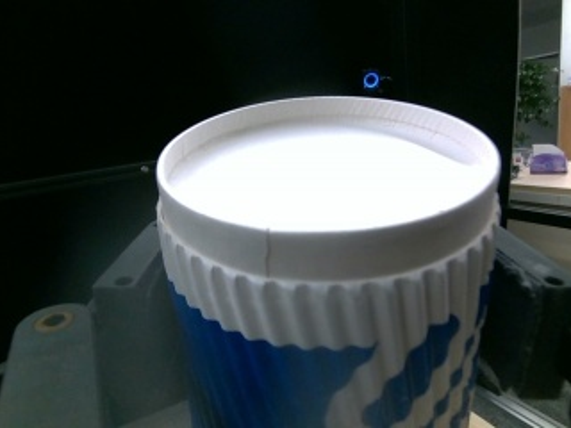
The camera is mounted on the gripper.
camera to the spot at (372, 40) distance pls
~152.7 cm
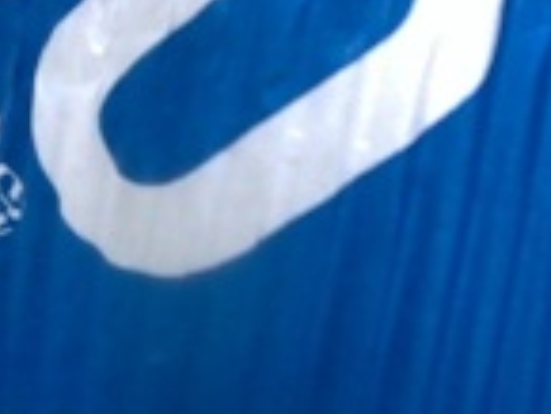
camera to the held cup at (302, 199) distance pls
~5.3 cm
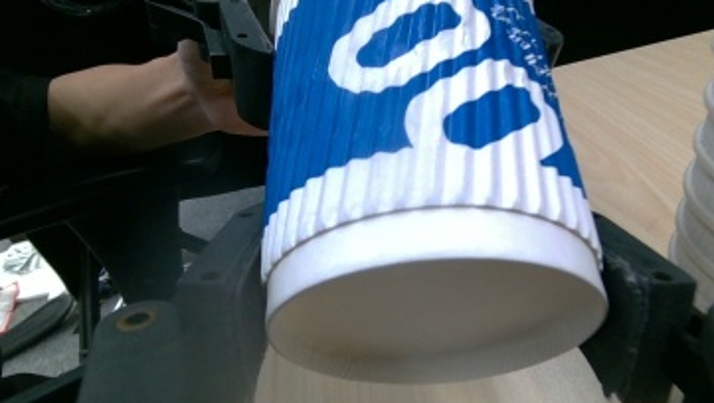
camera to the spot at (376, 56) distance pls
~7.2 cm
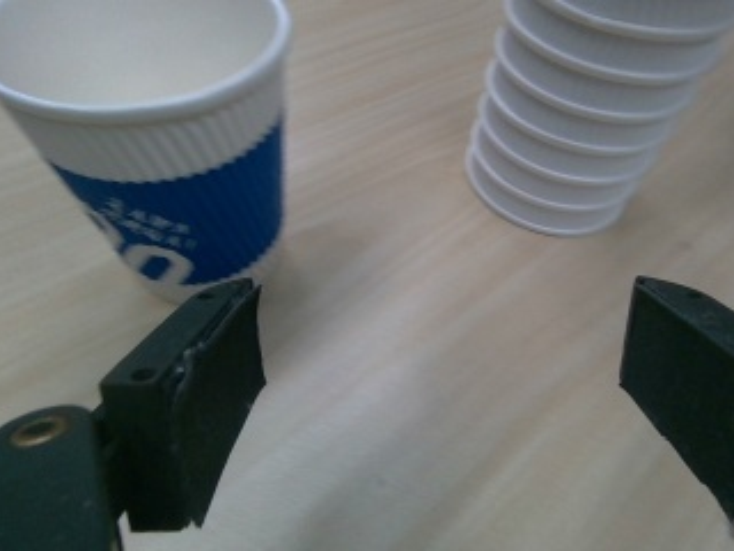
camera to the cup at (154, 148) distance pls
~12.2 cm
